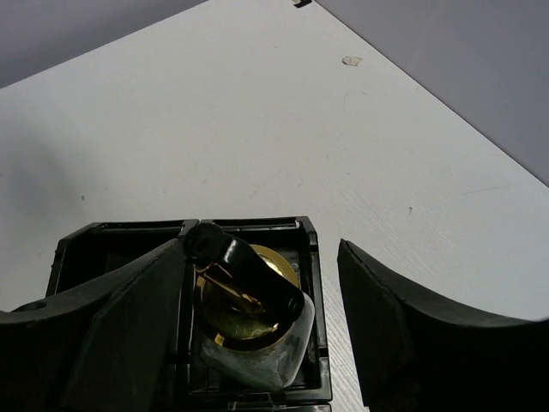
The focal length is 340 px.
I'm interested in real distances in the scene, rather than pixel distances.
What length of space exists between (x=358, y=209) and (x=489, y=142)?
8.58 inches

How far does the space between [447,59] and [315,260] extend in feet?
1.164

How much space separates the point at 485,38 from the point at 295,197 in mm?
300

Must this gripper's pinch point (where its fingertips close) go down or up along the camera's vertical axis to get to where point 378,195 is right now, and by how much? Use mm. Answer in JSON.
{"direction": "up", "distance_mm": 36}

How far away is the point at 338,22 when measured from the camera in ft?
1.873

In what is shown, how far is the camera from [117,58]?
0.531 m

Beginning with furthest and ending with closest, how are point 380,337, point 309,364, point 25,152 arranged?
point 25,152 > point 309,364 > point 380,337

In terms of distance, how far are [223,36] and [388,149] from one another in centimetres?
33.2

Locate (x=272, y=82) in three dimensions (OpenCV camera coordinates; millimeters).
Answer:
(-4, -194, 508)

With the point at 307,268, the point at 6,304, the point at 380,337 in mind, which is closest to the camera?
the point at 380,337

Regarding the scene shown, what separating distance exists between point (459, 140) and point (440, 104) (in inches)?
2.63

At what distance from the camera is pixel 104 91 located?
0.500 metres

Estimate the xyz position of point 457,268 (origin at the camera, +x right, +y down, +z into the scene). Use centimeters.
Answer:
(20.9, 6.5, 38.2)

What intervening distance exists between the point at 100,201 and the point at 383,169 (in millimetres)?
362

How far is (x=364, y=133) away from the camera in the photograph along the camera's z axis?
0.467m

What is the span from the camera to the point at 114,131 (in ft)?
1.529

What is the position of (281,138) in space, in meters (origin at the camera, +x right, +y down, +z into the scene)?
(0.010, -0.099, 0.462)

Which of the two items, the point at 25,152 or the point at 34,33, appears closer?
the point at 25,152

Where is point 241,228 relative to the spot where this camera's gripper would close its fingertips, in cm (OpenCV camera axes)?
(-2.9, 0.2, 20.9)

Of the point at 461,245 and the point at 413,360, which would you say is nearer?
the point at 413,360

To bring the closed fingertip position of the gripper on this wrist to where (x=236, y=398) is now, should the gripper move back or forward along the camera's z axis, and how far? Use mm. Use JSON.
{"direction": "forward", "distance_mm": 106}

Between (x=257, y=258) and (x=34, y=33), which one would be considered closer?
(x=257, y=258)

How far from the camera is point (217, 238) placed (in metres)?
0.078

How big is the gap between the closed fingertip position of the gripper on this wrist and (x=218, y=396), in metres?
0.168

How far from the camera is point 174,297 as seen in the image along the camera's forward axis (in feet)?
0.453

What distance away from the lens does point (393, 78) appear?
0.513m

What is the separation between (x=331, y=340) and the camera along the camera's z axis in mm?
347
